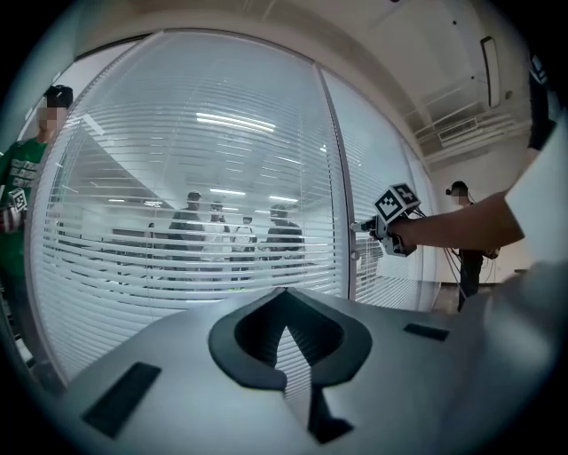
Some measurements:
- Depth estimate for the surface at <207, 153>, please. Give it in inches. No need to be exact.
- About 10 inches.
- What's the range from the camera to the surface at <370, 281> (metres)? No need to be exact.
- About 0.45 metres.
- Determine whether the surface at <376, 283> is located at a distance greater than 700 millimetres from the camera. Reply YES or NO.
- NO.
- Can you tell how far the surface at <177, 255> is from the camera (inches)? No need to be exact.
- About 9 inches.
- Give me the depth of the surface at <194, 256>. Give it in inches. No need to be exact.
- About 9 inches.
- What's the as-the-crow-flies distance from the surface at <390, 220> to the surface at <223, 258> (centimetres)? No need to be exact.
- About 37 centimetres.
